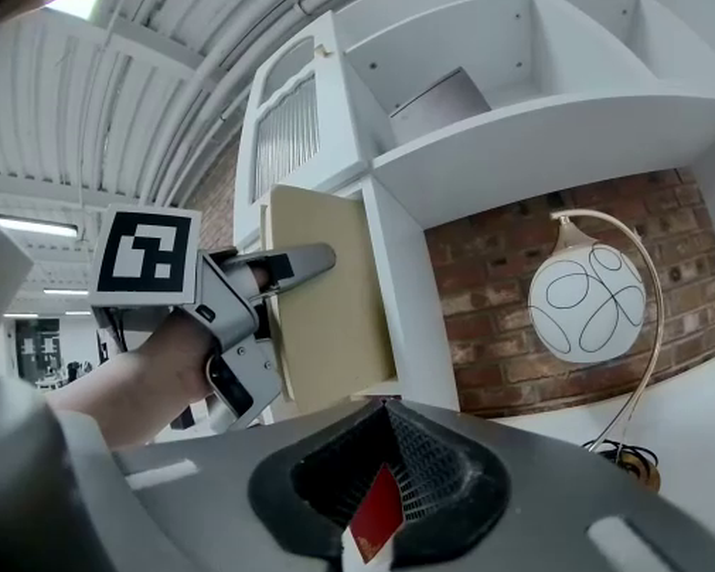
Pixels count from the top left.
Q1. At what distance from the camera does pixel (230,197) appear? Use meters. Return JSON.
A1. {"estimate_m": 1.171}

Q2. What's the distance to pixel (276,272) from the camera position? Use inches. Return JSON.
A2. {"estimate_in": 6.4}

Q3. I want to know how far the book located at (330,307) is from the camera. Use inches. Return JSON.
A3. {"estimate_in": 8.2}

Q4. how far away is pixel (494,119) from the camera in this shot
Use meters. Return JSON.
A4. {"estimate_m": 0.166}

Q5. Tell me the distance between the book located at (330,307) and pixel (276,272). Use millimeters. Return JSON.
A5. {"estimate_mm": 66}

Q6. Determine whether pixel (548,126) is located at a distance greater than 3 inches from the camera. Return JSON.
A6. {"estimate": true}

